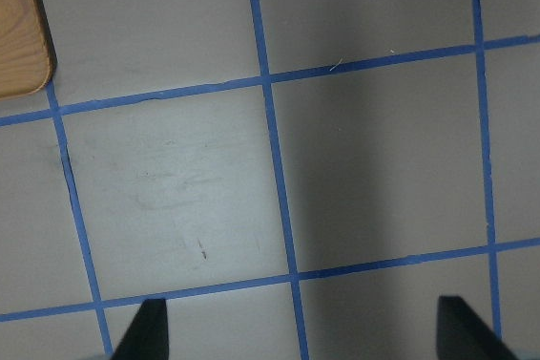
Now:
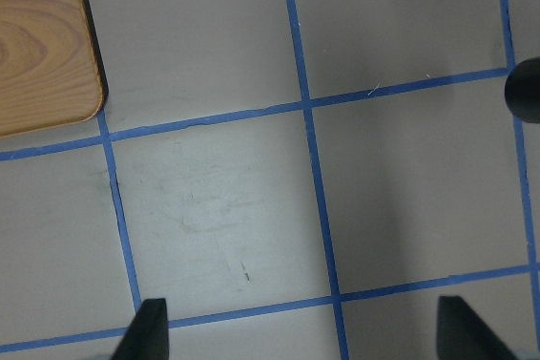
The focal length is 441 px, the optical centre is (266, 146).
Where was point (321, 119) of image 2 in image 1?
[280, 95]
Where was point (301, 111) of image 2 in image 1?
[260, 86]
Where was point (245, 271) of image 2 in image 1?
[202, 249]
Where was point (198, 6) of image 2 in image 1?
out of view
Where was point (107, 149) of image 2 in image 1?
[57, 123]
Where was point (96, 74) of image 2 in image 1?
[43, 43]
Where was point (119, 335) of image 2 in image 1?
[75, 312]
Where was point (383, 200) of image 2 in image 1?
[343, 179]
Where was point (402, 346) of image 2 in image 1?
[359, 323]
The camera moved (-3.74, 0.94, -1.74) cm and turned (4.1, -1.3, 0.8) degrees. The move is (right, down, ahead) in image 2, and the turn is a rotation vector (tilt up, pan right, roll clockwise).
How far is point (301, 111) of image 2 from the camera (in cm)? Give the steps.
Match in image 1: (260, 86)
Lens distortion: small
Without the rotation = (260, 86) rotated by (-4.1, 1.3, -0.8) degrees = (269, 118)
Parallax in x = 269 - 301 = -32 px
Pixels from centre = 269 - 266 = 3 px
Depth = (focal length * move right - pixels from centre * move ahead) / parallax = (441 * (-3.74) - 3 * (-1.74)) / (-32) = (-1649.34 - (-5.22)) / (-32) = -1644.12 / (-32) = 51.4 cm
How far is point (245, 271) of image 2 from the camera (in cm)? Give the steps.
Match in image 1: (202, 249)
Lens distortion: small
Without the rotation = (202, 249) rotated by (-4.1, 1.3, -0.8) degrees = (213, 283)
Parallax in x = 213 - 245 = -32 px
Pixels from centre = 213 - 266 = -53 px
Depth = (focal length * move right - pixels from centre * move ahead) / parallax = (441 * (-3.74) - (-53) * (-1.74)) / (-32) = (-1649.34 - 92.22) / (-32) = -1741.56 / (-32) = 54.4 cm
